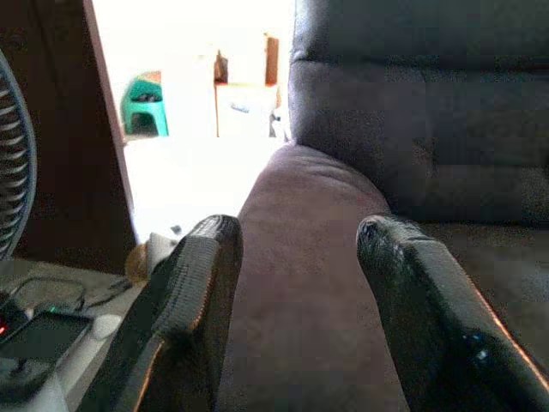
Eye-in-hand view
Question: Need depth of the surface at (425, 168) from the camera. Tell me briefly.
Answer: That's 68.8 cm.

Question: How far would I have to move to get from the surface at (6, 334) to the surface at (353, 200) in a straight line? Tell me briefly.
Answer: Approximately 52.1 cm.

Question: If I drew a straight line from the surface at (330, 338) to the surface at (238, 227), how long would it be? Tell me briefly.
Answer: Roughly 22.1 cm in a straight line.

